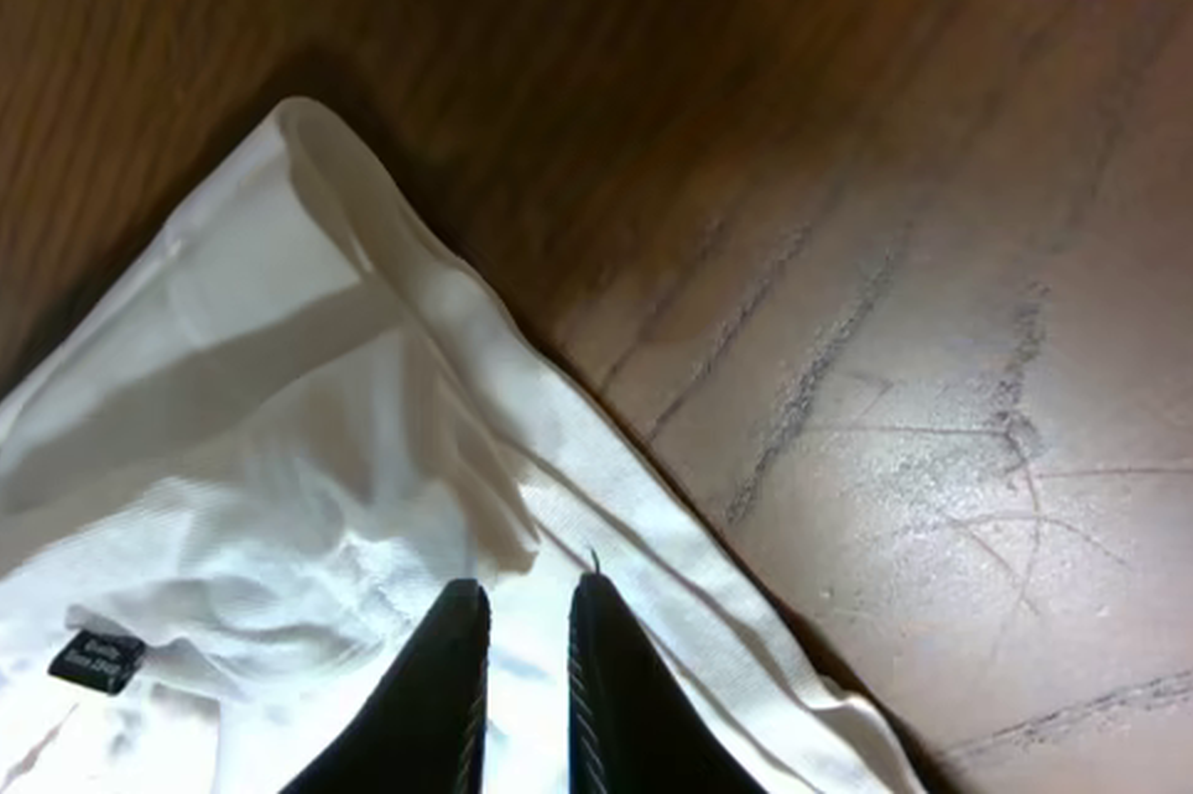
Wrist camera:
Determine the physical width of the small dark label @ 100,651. 1.5 cm
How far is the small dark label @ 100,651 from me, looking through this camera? 16.2 cm
